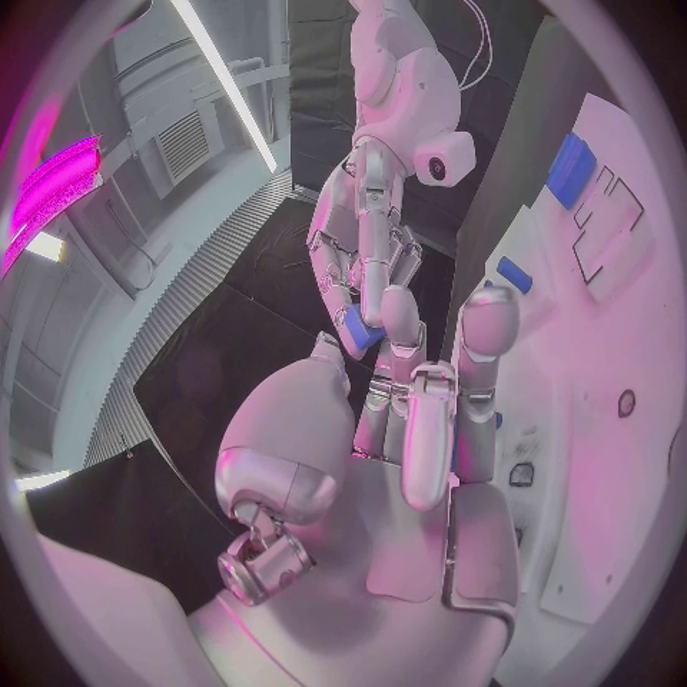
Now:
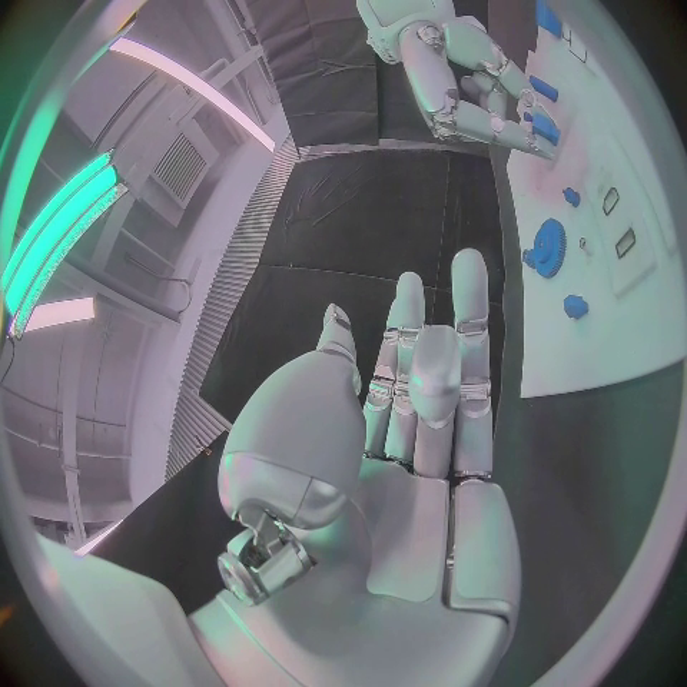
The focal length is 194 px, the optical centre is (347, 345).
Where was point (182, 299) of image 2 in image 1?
[143, 277]
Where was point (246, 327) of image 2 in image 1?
[194, 342]
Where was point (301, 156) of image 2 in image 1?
[294, 193]
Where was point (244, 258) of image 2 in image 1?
[211, 267]
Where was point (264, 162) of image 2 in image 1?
[260, 179]
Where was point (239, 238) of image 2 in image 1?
[214, 244]
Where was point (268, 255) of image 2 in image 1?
[234, 276]
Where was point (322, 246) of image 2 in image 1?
[285, 294]
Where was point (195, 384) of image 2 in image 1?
[132, 374]
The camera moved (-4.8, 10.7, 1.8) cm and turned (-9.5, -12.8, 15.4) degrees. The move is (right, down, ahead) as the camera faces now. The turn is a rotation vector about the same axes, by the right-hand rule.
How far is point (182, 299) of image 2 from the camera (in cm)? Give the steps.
Same point in image 1: (143, 277)
Lens distortion: too large to triangulate
Depth ≈ 141.7 cm
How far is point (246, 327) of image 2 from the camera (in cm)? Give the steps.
Same point in image 1: (194, 342)
Lens distortion: too large to triangulate
Depth ≈ 101.1 cm
